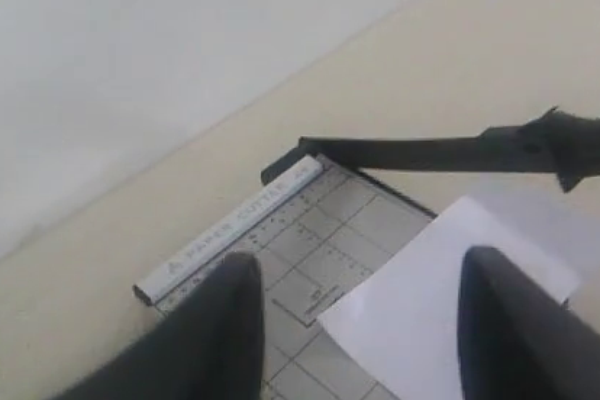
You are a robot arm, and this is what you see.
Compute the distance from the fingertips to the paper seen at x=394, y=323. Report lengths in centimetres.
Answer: 33
